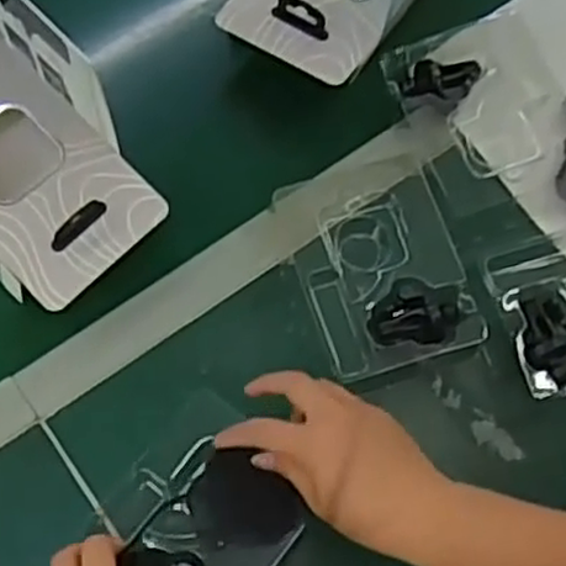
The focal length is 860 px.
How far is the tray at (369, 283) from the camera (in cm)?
64.7
